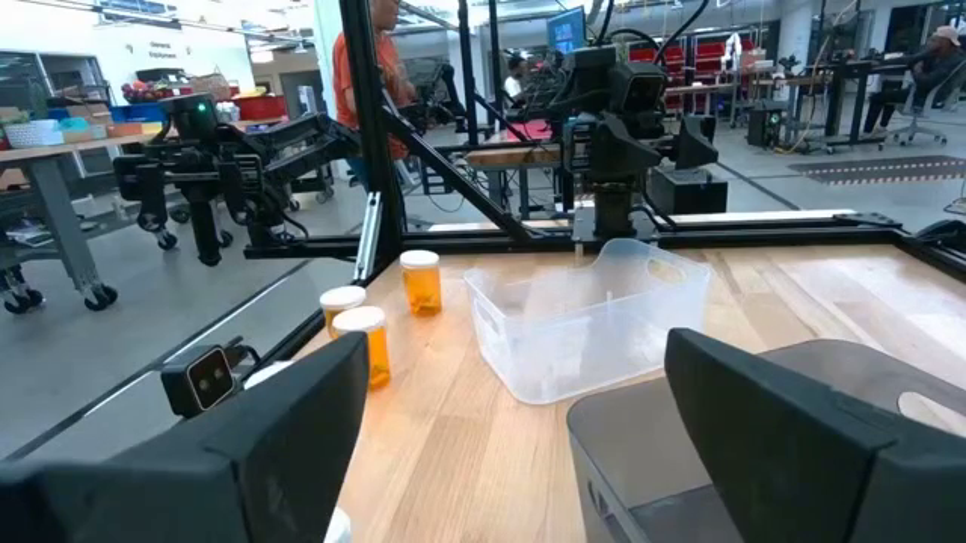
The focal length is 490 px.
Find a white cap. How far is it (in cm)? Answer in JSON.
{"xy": [340, 299], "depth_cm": 47.1}
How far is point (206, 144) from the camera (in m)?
0.81
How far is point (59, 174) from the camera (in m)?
2.89
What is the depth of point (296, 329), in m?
0.56
